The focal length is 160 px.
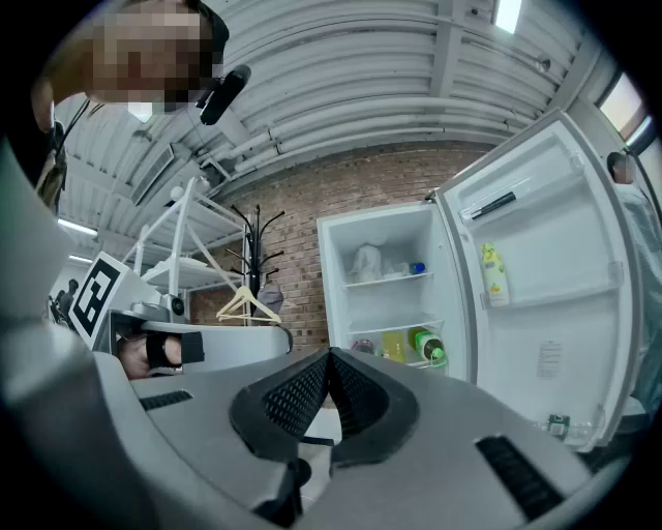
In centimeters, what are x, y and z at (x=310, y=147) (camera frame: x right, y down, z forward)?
(-17.6, -106.5, 118.7)

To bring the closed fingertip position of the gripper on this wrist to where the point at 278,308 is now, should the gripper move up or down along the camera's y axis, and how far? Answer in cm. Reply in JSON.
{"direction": "down", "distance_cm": 15.3}

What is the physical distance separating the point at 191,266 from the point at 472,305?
139.1cm

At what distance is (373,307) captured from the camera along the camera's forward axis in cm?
90.4

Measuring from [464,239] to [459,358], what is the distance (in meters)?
0.410

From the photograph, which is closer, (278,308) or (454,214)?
(454,214)

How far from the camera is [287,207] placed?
52.04 inches

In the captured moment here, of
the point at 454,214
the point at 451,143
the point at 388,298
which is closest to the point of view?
the point at 454,214

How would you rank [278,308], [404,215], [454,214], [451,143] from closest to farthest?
1. [454,214]
2. [404,215]
3. [278,308]
4. [451,143]

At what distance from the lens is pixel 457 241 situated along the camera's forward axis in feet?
1.331

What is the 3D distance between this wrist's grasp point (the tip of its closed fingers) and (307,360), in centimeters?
2.2

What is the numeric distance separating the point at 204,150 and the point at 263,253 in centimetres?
145.8

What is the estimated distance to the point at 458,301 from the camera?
43.6 cm

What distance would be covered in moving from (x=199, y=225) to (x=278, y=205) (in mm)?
715

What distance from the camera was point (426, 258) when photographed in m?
0.653

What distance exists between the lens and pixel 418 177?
3.657 feet

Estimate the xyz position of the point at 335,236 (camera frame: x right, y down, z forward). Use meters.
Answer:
(0.022, -0.134, 0.673)

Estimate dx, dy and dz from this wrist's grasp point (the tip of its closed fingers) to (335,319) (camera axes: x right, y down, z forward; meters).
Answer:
(0.024, 0.127, 0.417)

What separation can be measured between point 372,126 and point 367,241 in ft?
3.652

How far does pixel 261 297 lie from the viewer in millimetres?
704

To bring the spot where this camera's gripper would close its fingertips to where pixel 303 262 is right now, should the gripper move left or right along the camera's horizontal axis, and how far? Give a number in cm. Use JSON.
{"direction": "left", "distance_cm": 20.1}

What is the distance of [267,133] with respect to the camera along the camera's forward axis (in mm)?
1007

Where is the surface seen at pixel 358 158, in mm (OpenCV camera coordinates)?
(257, -1004, 1269)

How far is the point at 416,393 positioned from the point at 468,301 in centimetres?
50.6

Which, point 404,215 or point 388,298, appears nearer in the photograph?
point 404,215

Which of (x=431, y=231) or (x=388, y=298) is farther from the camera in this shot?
(x=388, y=298)

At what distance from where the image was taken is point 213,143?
1.217m
